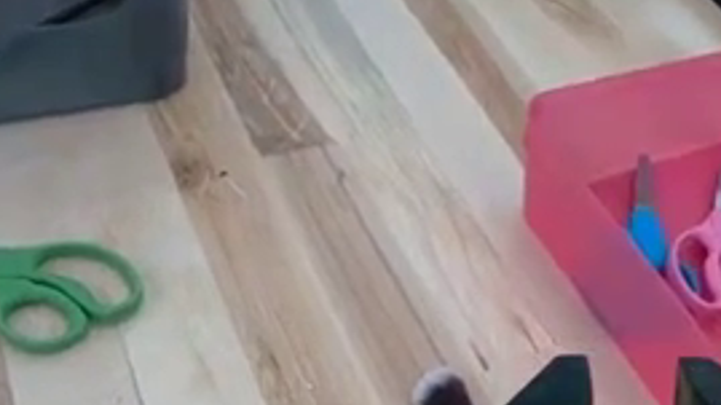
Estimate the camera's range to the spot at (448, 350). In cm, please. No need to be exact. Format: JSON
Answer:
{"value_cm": 40}
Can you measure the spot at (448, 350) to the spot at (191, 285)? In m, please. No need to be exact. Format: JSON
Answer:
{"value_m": 0.12}
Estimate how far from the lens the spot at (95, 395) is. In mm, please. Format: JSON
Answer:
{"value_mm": 379}
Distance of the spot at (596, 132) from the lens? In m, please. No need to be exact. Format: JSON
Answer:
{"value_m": 0.45}
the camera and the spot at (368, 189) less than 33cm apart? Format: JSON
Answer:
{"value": false}
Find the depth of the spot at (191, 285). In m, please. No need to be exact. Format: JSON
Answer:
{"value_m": 0.42}
